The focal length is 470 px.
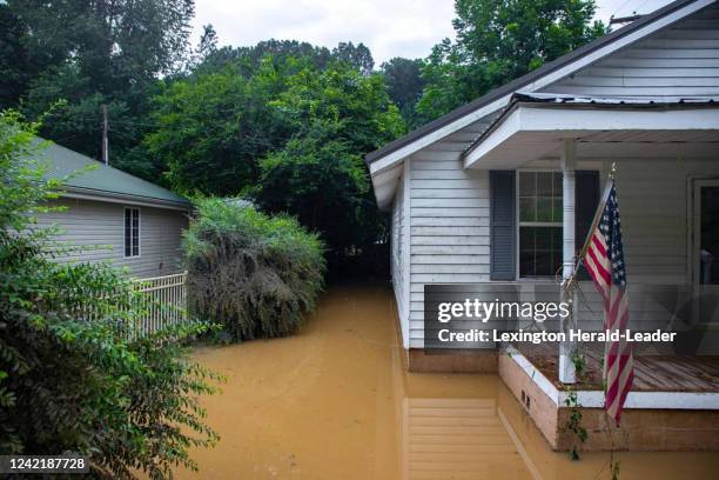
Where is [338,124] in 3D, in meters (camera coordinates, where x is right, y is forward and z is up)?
(-0.68, 15.50, 3.83)

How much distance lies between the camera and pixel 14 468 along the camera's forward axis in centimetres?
222

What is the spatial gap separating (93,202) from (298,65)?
13.0 metres

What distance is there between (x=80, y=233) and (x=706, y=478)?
11.9 m

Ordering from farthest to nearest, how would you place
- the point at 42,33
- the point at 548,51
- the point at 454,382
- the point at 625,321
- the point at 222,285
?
the point at 42,33, the point at 548,51, the point at 222,285, the point at 454,382, the point at 625,321

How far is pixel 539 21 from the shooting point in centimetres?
2152

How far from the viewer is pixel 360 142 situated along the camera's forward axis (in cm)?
1662

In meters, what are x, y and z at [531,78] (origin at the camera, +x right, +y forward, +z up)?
(2.26, 6.15, 2.12)

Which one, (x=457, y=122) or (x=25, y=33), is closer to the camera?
(x=457, y=122)

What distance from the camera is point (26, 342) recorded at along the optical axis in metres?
2.38

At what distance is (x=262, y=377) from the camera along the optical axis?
6656 millimetres

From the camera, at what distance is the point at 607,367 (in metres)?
3.74

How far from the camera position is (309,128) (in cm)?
1572

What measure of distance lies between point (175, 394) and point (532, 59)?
72.4 feet

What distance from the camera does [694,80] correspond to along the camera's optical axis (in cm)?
625

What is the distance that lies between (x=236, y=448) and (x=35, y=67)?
30260mm

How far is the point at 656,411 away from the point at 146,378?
13.9 feet

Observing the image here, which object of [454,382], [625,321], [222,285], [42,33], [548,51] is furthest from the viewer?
[42,33]

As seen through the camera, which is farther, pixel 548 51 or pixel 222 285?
pixel 548 51

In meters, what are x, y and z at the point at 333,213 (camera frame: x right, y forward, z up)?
(-1.03, 18.23, 1.03)

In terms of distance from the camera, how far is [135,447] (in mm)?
2662

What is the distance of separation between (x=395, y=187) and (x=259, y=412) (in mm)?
6230

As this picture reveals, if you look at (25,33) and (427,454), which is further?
(25,33)
